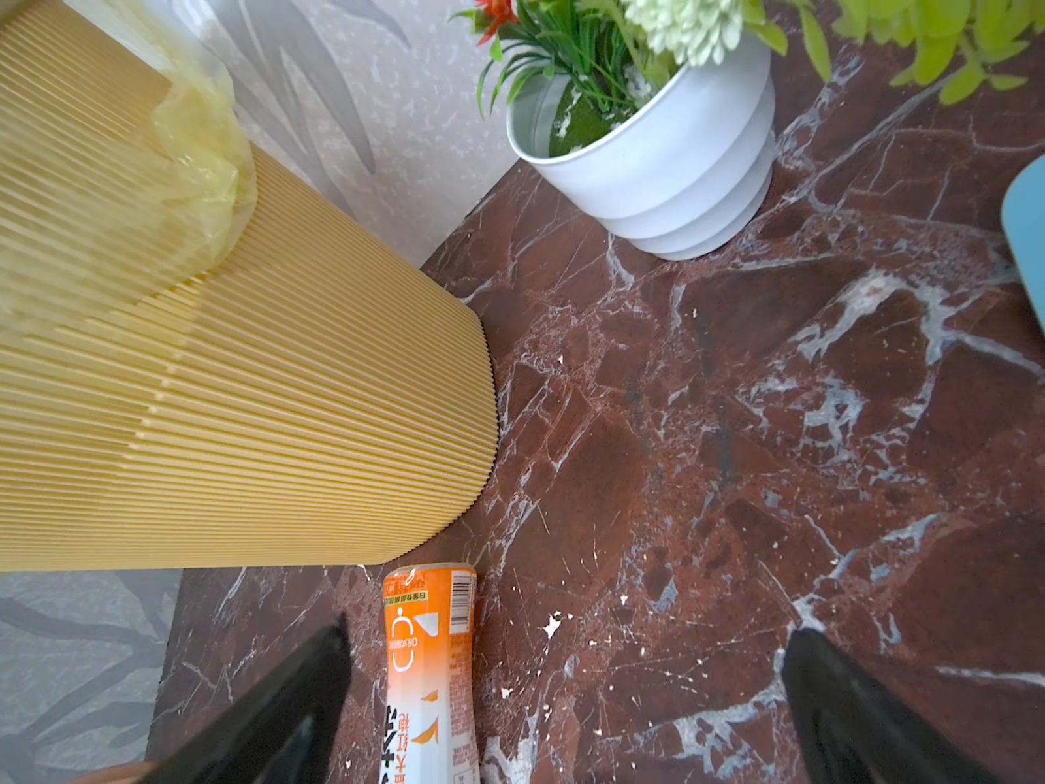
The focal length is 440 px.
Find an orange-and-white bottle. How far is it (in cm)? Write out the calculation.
Pixel: (430, 733)
Opposite edges: (387, 673), (471, 673)
Size in the image = 471 - 387 = 84 px
True size ≈ 4.8 cm
Distance from the camera = focal length * true size / size in the image = 440 * 4.8 / 84 = 25.1 cm
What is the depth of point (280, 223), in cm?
24.3
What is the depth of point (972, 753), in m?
0.15
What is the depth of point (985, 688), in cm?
15.1
